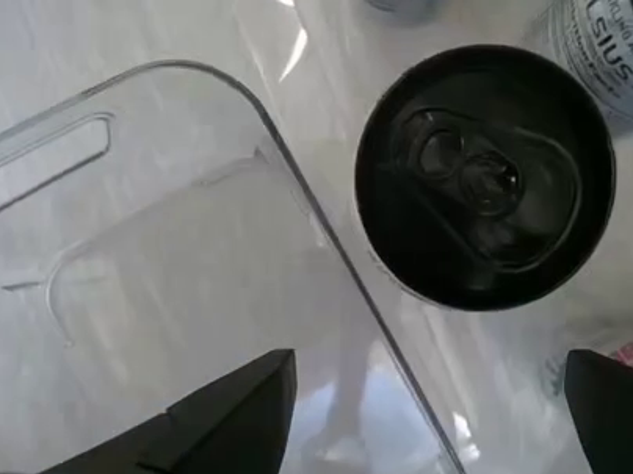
(1) Is an upright silvery cylindrical soda can in the frame? (Y/N)
Solution: Y
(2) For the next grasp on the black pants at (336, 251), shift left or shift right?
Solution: not visible
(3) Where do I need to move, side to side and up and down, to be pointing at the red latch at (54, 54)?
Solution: not in frame
